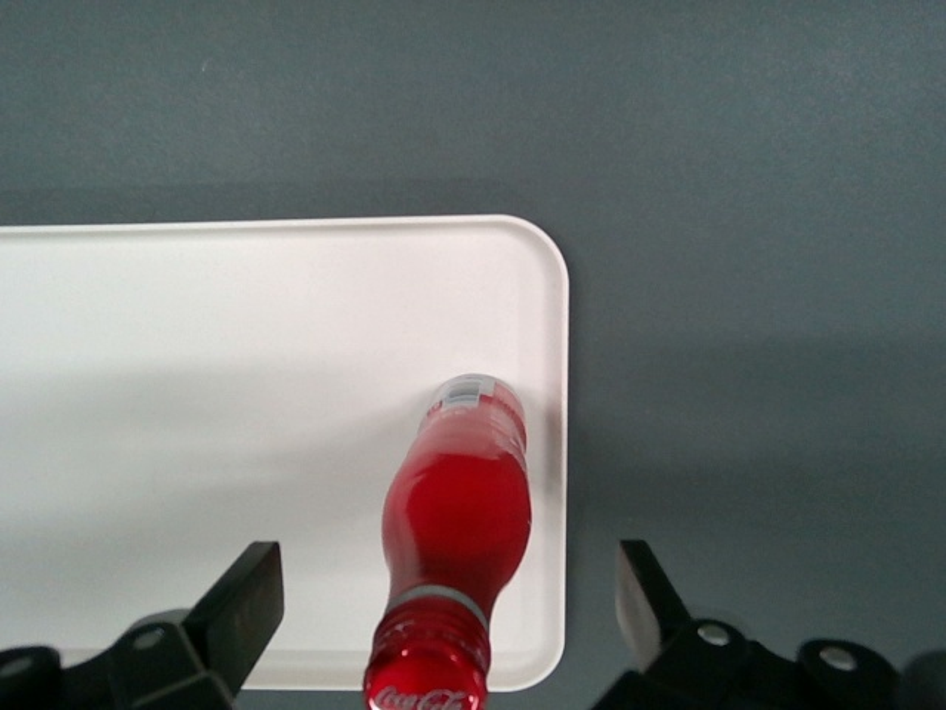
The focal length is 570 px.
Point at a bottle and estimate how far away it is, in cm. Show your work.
Pixel: (458, 511)
Endpoints: (383, 537), (522, 553)
Span in the image = sqrt((522 - 383)**2 + (553 - 537)**2) = 140 px
Real span ~ 4.5 cm
Distance from the camera = focal length * real span / span in the image = 570 * 4.5 / 140 = 18.3 cm
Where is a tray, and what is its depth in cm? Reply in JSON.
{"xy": [218, 385], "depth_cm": 31.4}
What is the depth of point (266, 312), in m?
0.306
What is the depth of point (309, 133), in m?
0.288
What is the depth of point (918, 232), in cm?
28.7
